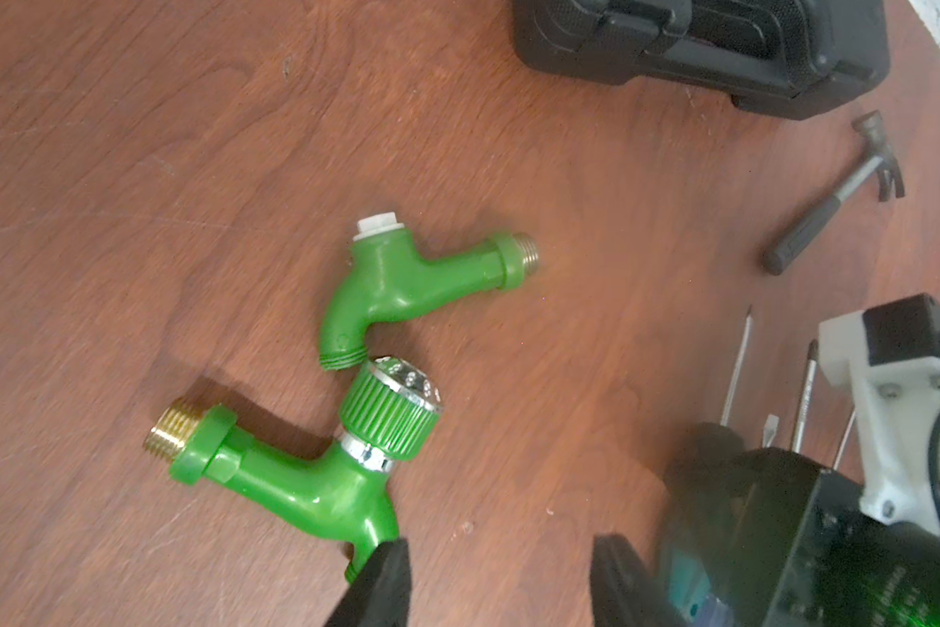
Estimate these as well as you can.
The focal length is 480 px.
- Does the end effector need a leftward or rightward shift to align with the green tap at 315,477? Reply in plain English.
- Left!
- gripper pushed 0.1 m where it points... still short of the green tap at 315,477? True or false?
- false
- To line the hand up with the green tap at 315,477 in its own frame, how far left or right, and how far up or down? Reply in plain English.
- You'd move 0.075 m left and 0.062 m down.
